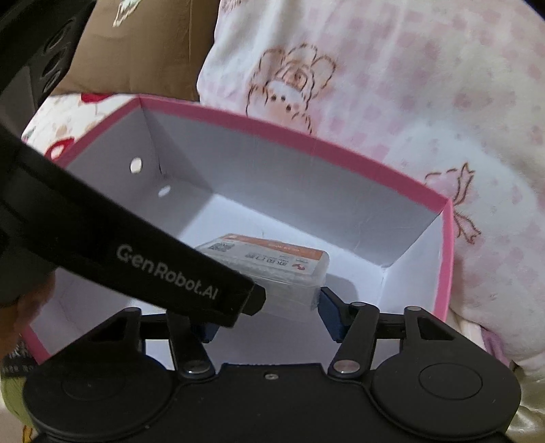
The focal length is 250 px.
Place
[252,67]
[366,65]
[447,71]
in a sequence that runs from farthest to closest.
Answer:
[252,67] → [366,65] → [447,71]

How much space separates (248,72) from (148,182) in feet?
0.567

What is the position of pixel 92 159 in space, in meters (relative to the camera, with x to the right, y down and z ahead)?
(-0.150, -0.064, 0.167)

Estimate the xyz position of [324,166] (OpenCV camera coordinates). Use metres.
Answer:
(0.036, -0.047, 0.167)

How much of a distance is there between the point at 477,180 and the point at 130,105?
306 mm

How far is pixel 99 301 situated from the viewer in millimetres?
183

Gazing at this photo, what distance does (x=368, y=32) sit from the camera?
0.164 meters

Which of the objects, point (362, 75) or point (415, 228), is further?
point (362, 75)

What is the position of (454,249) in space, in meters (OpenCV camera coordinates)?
(0.159, 0.012, 0.177)

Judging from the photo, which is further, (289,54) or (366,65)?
(289,54)

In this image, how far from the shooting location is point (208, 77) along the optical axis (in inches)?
11.96

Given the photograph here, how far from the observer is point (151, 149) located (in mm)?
230

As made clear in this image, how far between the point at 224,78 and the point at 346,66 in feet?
0.540

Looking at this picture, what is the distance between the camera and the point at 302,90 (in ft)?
0.762

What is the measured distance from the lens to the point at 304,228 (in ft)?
0.755

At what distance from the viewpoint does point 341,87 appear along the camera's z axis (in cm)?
20.9

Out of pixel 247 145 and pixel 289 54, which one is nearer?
pixel 247 145

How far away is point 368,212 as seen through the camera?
179mm

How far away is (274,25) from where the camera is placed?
8.31 inches

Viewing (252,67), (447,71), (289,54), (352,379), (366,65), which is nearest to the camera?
(352,379)

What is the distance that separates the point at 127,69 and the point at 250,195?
1.245 feet

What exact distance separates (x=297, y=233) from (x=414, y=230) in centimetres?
10.5

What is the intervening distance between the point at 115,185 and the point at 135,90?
29.0 centimetres
